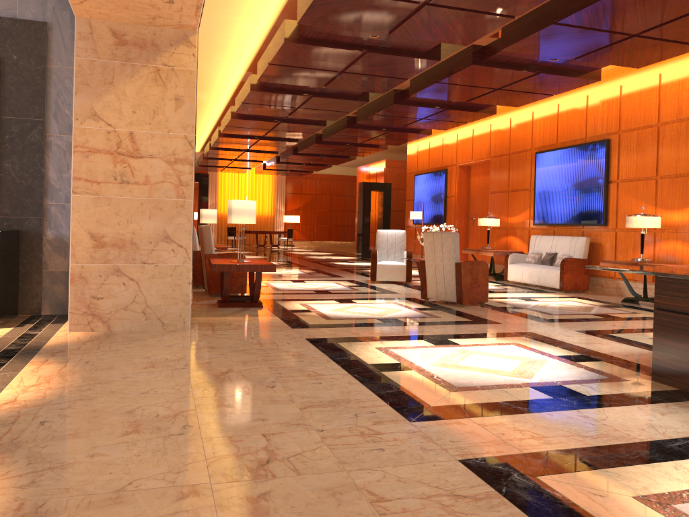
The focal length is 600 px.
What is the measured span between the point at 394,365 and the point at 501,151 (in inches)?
384

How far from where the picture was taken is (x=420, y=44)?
25.4 ft

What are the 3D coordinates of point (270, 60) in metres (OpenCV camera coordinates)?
(-1.05, -2.45, 8.41)

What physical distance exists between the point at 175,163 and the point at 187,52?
1021 millimetres

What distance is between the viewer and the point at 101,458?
2450 mm

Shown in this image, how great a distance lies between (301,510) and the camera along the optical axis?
6.74 ft

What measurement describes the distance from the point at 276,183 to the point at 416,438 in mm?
27791

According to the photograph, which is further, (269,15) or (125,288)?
(269,15)

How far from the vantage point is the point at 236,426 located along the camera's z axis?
114 inches

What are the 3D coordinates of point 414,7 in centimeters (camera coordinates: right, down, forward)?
(73, -235, 619)

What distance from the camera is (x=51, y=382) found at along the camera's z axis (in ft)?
11.7

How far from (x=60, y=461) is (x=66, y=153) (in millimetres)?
4463

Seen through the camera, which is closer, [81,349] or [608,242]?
[81,349]

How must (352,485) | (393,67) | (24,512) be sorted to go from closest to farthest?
(24,512) → (352,485) → (393,67)

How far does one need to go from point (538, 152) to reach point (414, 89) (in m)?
3.20

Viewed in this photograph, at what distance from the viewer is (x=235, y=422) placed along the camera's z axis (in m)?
2.95

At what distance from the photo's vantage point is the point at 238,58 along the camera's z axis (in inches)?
453

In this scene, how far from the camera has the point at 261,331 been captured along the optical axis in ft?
18.0

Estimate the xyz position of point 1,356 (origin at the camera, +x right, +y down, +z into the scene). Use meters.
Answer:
(-2.43, 0.86, 4.21)

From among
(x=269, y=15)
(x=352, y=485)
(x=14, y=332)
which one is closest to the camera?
(x=352, y=485)

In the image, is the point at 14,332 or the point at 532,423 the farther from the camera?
the point at 14,332

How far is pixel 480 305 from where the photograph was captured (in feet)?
25.8

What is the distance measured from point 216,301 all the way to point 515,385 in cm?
458
